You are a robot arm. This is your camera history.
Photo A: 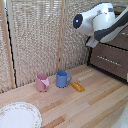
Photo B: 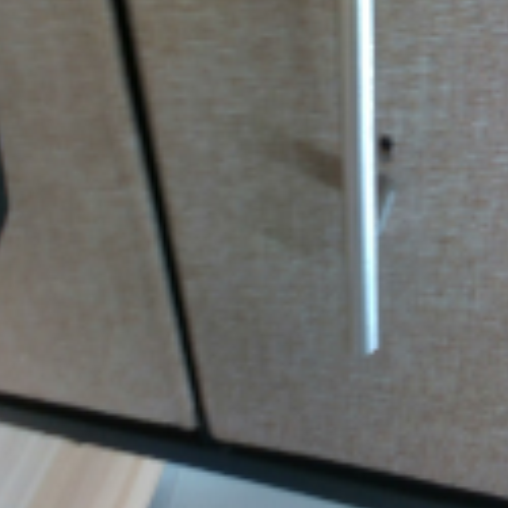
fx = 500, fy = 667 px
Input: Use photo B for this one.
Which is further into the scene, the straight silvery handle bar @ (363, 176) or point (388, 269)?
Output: Point (388, 269).
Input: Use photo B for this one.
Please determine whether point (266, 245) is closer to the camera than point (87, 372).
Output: Yes.
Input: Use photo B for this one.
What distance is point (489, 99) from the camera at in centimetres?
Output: About 16.8cm.
